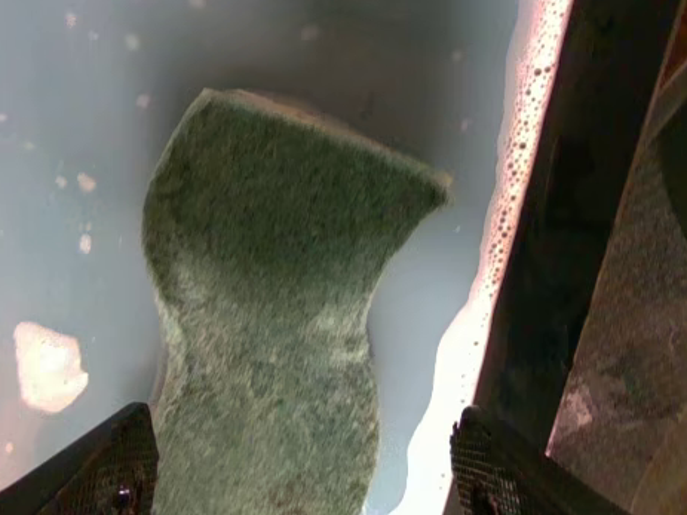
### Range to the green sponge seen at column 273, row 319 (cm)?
13.0

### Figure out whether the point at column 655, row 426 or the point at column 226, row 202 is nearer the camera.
point at column 226, row 202

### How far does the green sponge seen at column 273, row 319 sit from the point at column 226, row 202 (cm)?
3.4

